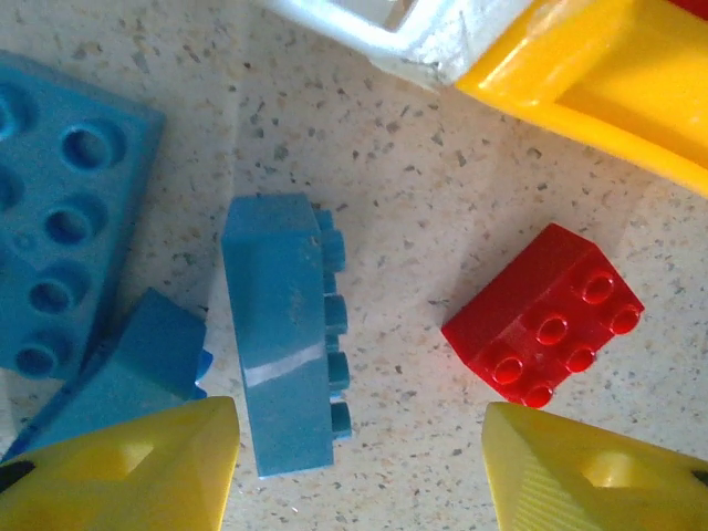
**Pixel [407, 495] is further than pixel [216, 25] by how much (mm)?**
By about 71 mm.

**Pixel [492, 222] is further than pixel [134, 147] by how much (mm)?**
By about 41 mm.

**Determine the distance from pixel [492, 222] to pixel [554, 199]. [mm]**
My estimate is 20 mm.

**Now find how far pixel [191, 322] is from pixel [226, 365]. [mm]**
About 20 mm, straight-line.

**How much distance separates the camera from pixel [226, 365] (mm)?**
The depth is 128 mm.

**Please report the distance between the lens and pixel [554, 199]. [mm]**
I'd say 127 mm.

